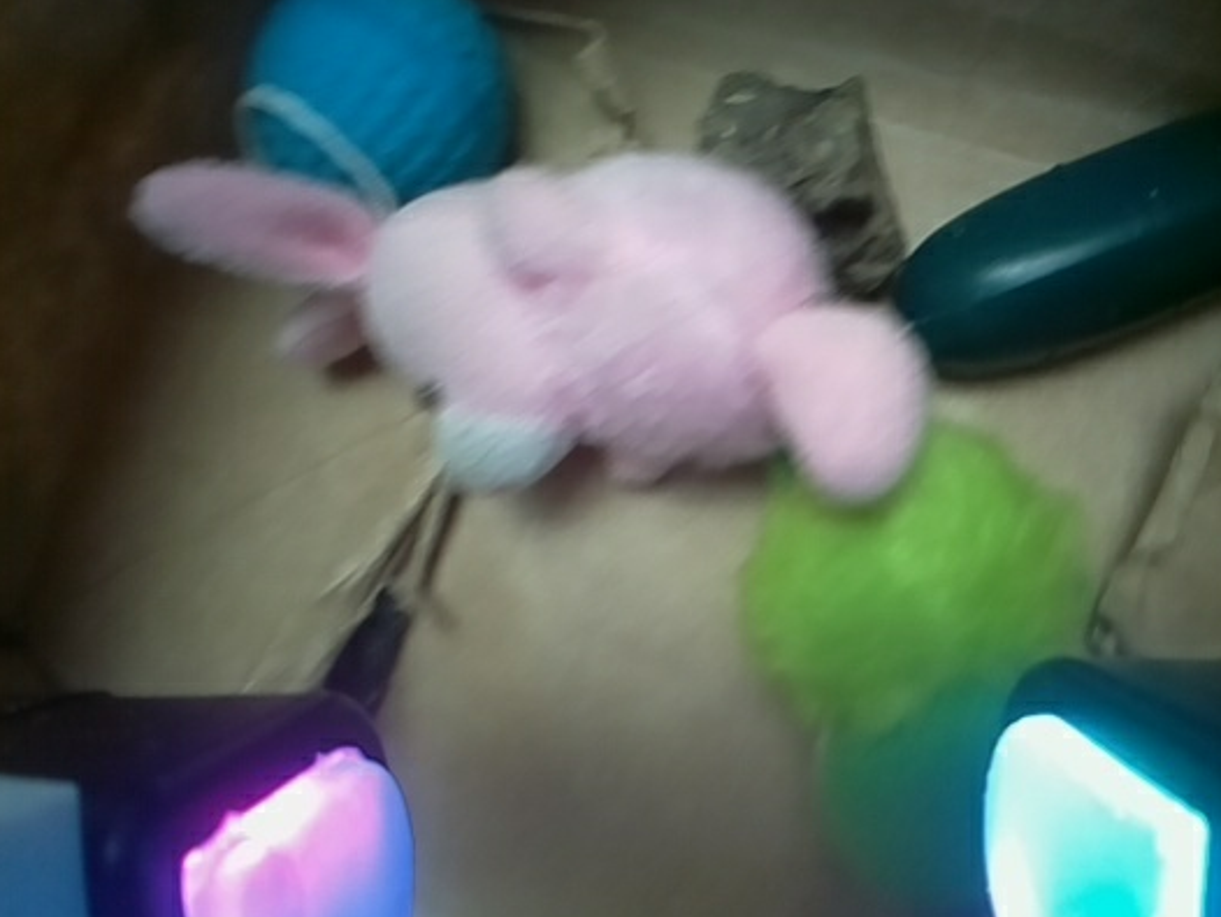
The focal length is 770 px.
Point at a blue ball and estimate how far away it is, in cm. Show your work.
Position in the image: (379, 87)
Opposite edges: (260, 36), (512, 126)
Apparent size = √((512 - 260)² + (126 - 36)²) = 268 px
True size ≈ 3.9 cm
Depth = focal length · true size / apparent size = 770 · 3.9 / 268 = 11.2 cm
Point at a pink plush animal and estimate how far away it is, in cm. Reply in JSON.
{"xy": [632, 307], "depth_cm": 8.9}
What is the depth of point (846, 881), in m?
0.120
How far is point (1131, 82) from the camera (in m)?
0.122
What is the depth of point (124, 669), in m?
0.143
